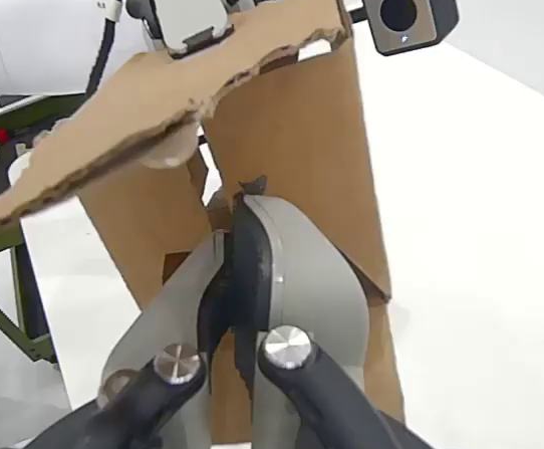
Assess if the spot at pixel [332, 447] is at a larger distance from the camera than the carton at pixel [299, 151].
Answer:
No.
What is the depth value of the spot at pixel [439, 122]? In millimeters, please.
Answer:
Approximately 563 mm.
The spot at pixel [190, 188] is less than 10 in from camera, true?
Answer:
Yes.
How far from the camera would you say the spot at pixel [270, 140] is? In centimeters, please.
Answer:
Approximately 12.8 cm.
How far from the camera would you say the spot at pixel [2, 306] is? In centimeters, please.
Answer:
Approximately 117.6 cm.
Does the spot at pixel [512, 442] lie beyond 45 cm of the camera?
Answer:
No.
